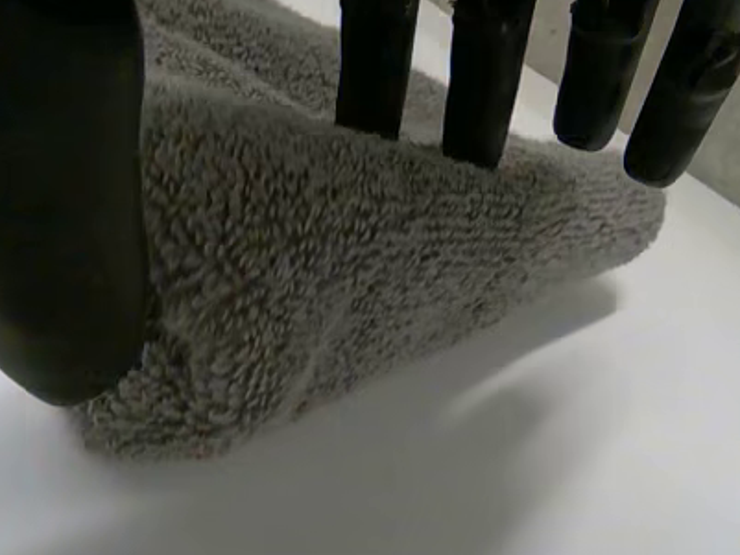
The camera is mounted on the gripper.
- closest to lens, the surface at column 665, row 0 or the surface at column 716, row 513: surface at column 716, row 513
- estimated depth of the surface at column 689, row 257 (m): 0.458
- the surface at column 728, row 222 camera range (m): 0.547
- measured distance the surface at column 654, row 485 to the surface at column 689, row 257 (m): 0.209
- camera depth of the surface at column 654, row 485 (m): 0.294
